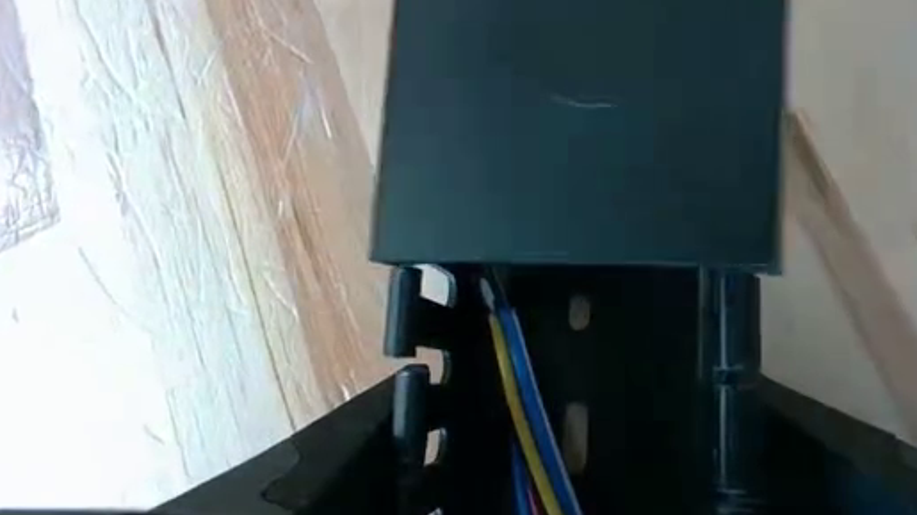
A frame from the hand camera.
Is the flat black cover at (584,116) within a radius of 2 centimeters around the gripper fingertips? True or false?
False.
